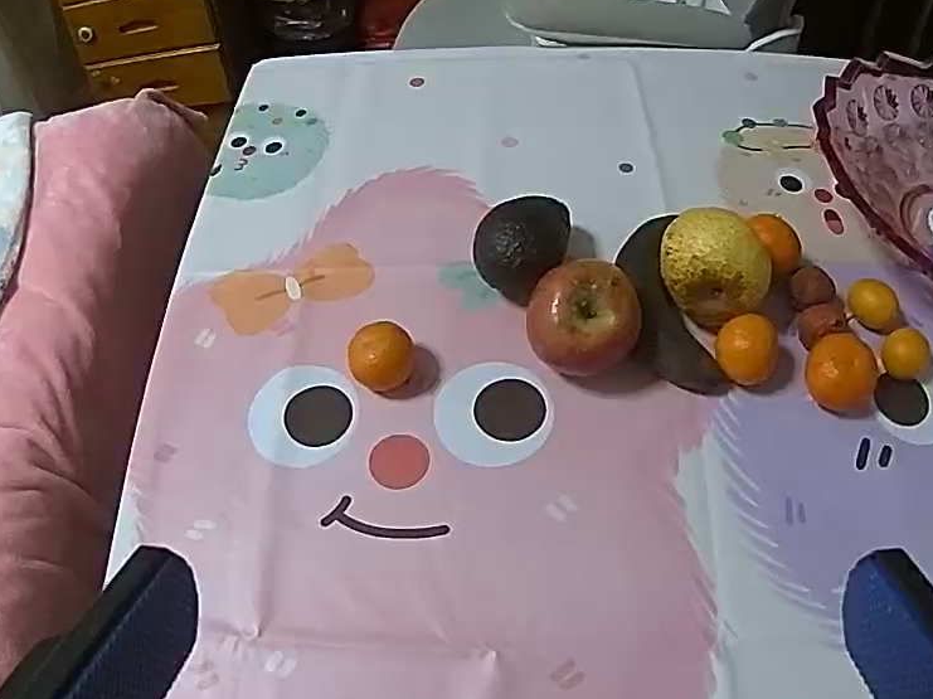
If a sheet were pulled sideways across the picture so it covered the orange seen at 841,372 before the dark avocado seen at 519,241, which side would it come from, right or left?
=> right
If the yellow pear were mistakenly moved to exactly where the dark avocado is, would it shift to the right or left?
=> left
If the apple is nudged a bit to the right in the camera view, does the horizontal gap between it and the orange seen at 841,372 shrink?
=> yes
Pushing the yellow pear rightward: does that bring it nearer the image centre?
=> no
